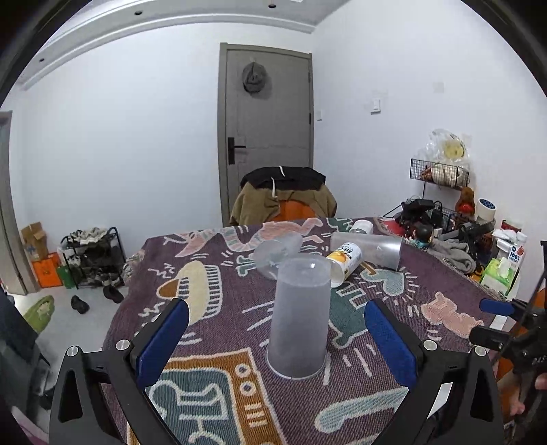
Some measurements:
For this image, determine the depth of the surface at (118, 277). [feet]

4.8 ft.

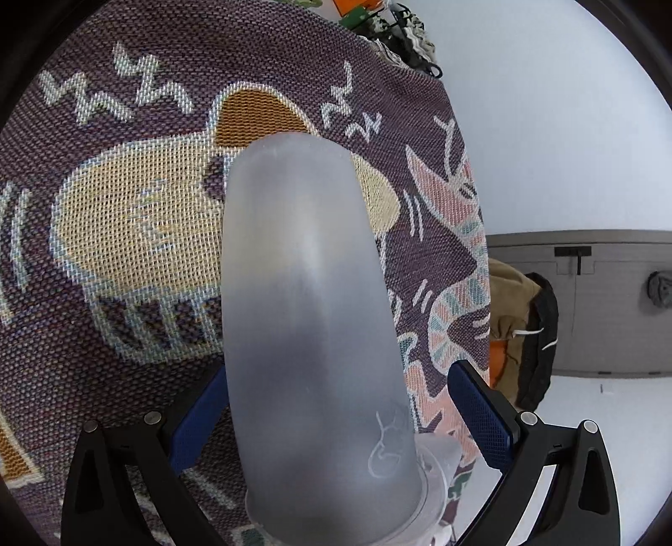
For this image, determine the depth of the surface at (312, 203). [feet]

0.3 ft.

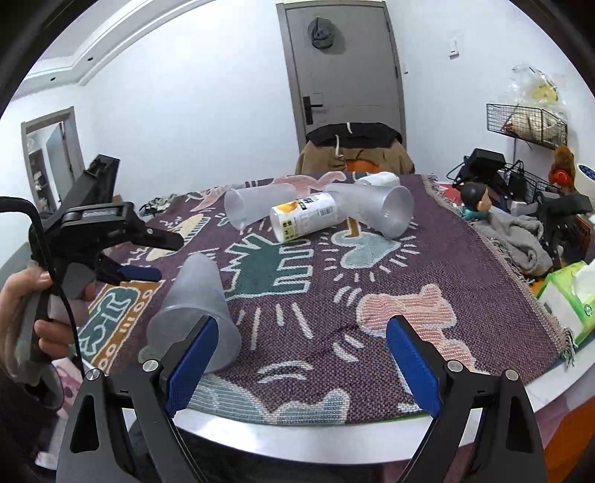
For this image, determine the depth of the surface at (441, 388). [feet]

0.2 ft.

